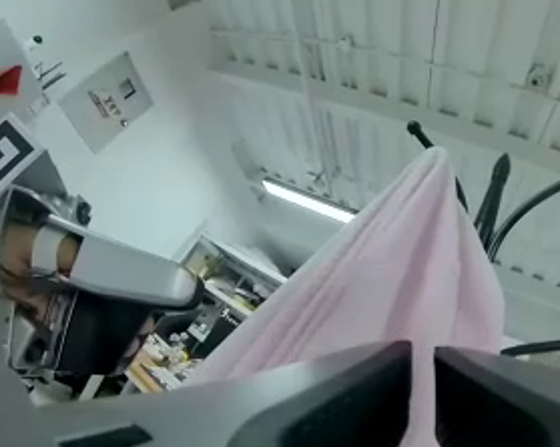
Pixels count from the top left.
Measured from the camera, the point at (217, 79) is 2.76 meters away.
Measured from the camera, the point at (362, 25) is 1.52 meters away.
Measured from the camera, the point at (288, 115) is 2.71 meters away.
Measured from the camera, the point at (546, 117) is 1.09 meters away.
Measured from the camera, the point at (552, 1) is 0.70 meters away.
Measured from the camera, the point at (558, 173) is 1.12 meters away.
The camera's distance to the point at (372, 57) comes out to 1.64 meters.
